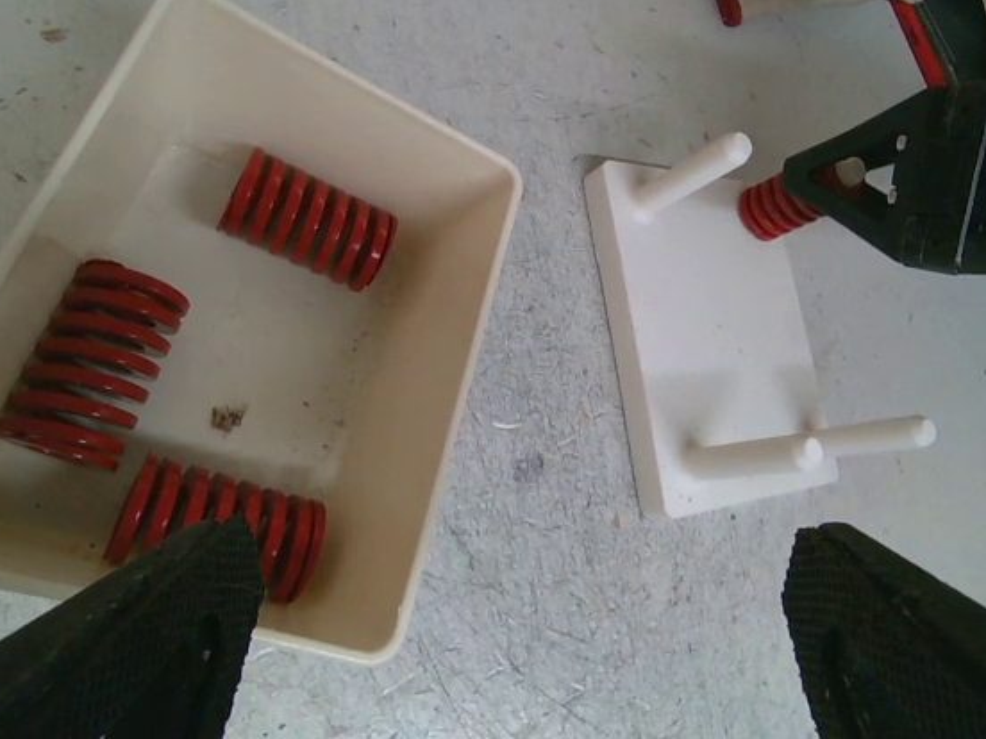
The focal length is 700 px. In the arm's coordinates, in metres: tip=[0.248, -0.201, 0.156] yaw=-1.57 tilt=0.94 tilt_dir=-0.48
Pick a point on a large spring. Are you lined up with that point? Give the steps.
Large spring: pixel (167, 498)
Spot straight below the gripper: (303, 569)
Offset right in the image: about -0.037 m
Offset up in the image: about 0.017 m
Image right, in the arm's axes = (cos(yaw), sin(yaw)) = (cos(-1.57), sin(-1.57)) = (0.001, -1.000)
Image up, in the arm's axes = (-sin(yaw), cos(yaw)) = (1.000, 0.001)
Move = offset right * image right + offset up * image up = -0.037 * (0.001, -1.000) + 0.017 * (1.000, 0.001) = (0.017, 0.037) m
Goal = tip + move = (0.248, -0.201) + (0.017, 0.037) = (0.265, -0.164) m
Distance to move = sqrt(0.017^2 + 0.037^2) = 0.041 m
Lined up (within 0.02 m)? 0.041 >= 0.02, so no
